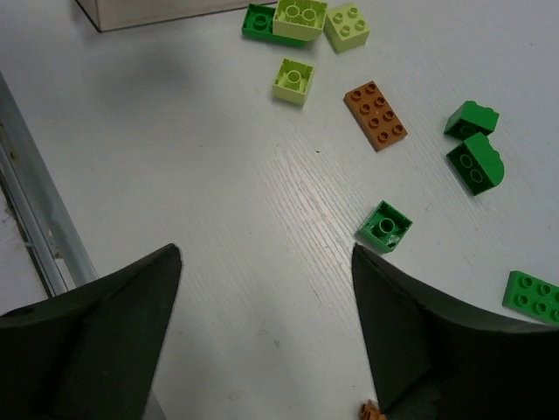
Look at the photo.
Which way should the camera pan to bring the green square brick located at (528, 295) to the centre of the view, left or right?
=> right
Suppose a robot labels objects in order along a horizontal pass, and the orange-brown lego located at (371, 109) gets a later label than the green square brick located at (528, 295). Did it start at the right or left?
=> right
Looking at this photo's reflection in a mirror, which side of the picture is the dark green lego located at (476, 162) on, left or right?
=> left
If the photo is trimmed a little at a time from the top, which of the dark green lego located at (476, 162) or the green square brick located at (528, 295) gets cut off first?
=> the dark green lego
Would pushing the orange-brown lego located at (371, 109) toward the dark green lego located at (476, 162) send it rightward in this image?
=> yes
